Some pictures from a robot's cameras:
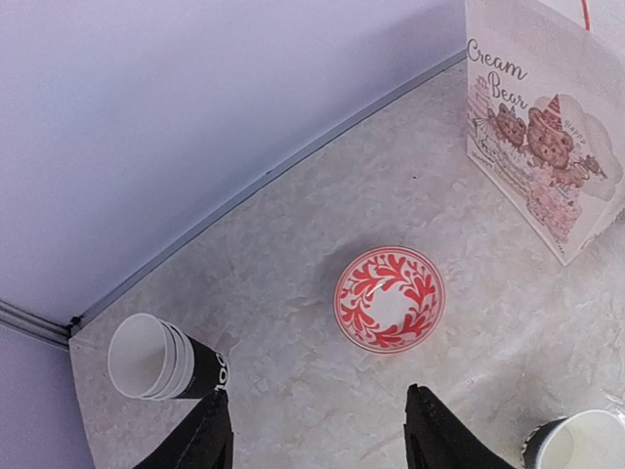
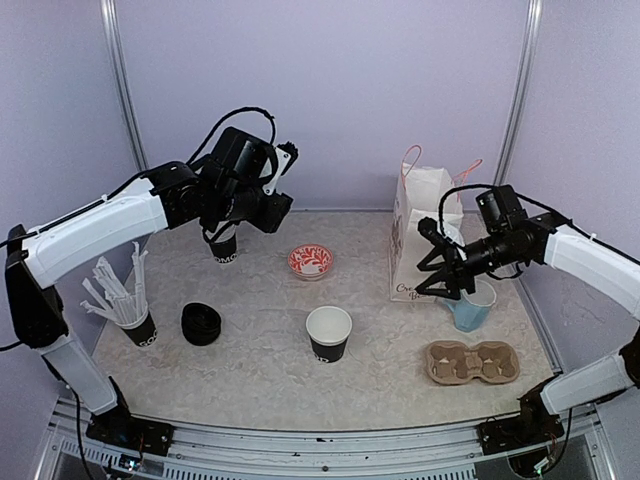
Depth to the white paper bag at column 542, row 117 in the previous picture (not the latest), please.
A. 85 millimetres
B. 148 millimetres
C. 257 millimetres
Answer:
C. 257 millimetres
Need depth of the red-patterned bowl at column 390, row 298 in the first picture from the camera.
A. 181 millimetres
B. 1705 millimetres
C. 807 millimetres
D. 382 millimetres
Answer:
D. 382 millimetres
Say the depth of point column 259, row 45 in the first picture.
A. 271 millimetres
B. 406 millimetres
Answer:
B. 406 millimetres
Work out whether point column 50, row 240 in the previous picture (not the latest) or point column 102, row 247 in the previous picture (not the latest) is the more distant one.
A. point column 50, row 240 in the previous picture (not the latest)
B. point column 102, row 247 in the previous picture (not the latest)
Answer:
B. point column 102, row 247 in the previous picture (not the latest)
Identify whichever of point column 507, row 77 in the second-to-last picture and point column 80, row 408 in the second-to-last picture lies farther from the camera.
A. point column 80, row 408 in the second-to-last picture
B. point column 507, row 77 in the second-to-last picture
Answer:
A. point column 80, row 408 in the second-to-last picture
